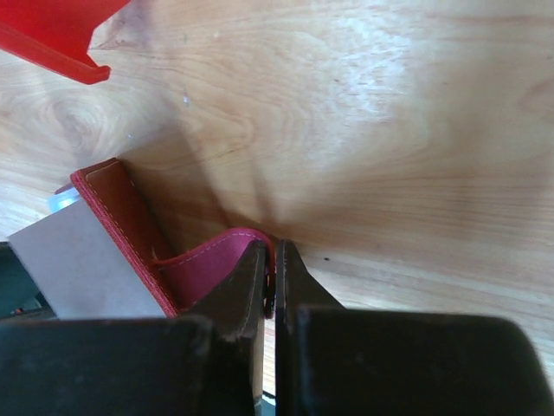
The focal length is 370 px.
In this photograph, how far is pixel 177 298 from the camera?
0.539ft

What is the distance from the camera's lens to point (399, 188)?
112 millimetres

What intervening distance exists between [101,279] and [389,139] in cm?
12.8

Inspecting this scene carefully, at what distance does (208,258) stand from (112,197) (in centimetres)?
5.2

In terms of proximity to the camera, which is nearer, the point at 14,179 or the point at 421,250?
the point at 421,250

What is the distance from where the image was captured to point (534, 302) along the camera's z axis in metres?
0.107

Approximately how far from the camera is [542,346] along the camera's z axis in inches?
4.44

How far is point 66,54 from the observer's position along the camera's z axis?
0.101m

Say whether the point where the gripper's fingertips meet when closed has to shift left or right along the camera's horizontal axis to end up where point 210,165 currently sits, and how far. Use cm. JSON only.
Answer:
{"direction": "left", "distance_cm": 1.8}

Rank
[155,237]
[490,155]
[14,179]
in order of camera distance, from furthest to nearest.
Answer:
[14,179] > [155,237] > [490,155]

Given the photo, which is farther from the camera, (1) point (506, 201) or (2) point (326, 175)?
(2) point (326, 175)

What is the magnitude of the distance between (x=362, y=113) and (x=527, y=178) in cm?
4.5

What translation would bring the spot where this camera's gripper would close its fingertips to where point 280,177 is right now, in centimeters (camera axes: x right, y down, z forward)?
(1.0, -2.8, -1.5)

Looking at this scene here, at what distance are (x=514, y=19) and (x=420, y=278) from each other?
78 millimetres

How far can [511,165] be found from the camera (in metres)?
0.093

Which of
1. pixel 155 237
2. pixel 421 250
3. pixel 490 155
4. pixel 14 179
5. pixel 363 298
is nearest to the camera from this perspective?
pixel 490 155

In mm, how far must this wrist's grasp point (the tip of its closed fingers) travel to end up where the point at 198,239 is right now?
44

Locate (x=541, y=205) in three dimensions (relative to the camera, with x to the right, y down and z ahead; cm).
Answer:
(6.6, -0.1, 9.4)

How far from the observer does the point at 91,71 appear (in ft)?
0.365

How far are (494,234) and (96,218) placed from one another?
0.148m

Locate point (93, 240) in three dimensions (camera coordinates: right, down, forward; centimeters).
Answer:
(-7.9, 1.4, 15.6)

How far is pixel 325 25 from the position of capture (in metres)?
0.099

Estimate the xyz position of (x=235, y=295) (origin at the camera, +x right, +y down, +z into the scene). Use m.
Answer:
(-0.010, 0.021, 0.089)

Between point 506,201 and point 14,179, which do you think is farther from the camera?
point 14,179

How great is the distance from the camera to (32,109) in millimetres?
206

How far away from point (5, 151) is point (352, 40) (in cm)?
26.3

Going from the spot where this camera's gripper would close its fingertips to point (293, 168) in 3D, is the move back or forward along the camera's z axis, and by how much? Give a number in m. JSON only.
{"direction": "back", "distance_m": 0.020}
